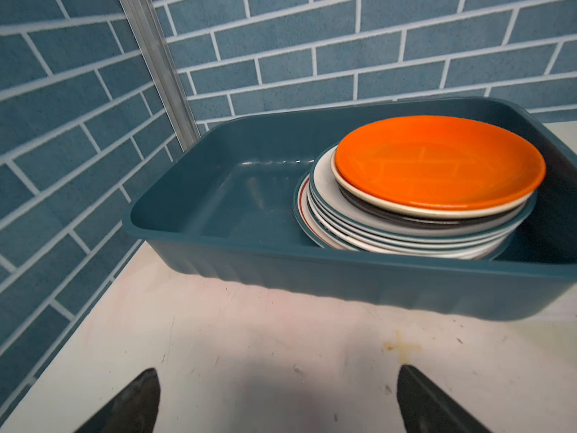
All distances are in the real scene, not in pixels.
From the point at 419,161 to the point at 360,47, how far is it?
0.755 feet

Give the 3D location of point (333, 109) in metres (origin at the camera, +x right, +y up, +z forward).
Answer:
(0.057, 0.128, 0.332)

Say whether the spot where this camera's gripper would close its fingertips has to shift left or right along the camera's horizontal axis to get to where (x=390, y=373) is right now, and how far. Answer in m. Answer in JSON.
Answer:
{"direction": "right", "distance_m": 0.073}

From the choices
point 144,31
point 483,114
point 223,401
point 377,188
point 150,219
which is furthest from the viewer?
point 144,31

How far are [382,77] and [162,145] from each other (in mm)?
384

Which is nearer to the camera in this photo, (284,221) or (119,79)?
(284,221)

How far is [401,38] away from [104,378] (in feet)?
1.642

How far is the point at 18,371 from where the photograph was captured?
218 millimetres

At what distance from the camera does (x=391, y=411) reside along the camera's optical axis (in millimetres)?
141

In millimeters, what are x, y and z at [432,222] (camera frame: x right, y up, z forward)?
(101, -5, 176)

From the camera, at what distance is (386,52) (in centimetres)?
37.7

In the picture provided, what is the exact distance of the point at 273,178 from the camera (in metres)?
0.364

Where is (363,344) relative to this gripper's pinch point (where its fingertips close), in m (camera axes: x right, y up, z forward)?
(0.060, -0.029, 0.084)

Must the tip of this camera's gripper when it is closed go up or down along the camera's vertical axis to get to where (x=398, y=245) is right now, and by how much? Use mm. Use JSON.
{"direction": "up", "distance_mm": 37}

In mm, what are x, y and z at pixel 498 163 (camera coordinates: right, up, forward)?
(169, 39, 208)

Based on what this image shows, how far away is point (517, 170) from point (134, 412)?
265mm

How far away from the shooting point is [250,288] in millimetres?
225

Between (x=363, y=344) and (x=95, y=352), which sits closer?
(x=363, y=344)

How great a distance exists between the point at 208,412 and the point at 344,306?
4.81 inches

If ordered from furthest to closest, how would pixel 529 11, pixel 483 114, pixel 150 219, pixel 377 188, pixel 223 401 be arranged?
1. pixel 529 11
2. pixel 483 114
3. pixel 150 219
4. pixel 377 188
5. pixel 223 401

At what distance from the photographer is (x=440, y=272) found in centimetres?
13.0

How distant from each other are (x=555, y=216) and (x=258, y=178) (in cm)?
30.7

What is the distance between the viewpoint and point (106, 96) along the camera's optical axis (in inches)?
13.48

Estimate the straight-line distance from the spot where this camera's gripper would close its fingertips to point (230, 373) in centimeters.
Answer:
10.2

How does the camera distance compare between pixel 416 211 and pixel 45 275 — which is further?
pixel 45 275

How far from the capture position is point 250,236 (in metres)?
0.280

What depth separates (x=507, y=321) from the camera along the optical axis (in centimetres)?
16.1
